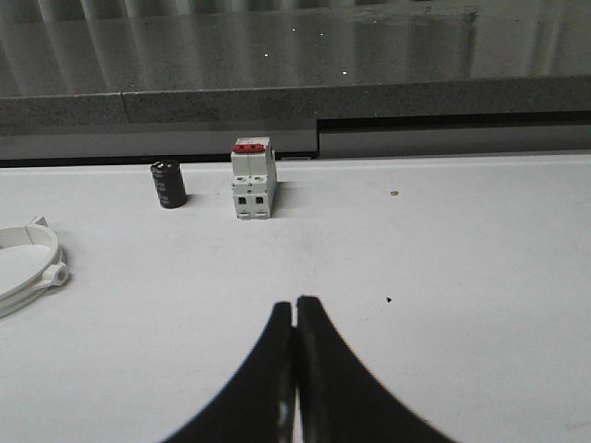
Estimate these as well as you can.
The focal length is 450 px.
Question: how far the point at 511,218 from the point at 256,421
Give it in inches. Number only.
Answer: 16.9

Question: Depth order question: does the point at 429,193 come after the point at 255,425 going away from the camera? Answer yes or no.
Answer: yes

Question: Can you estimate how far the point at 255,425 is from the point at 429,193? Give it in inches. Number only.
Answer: 17.8

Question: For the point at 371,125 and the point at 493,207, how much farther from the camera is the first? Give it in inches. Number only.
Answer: 4.7

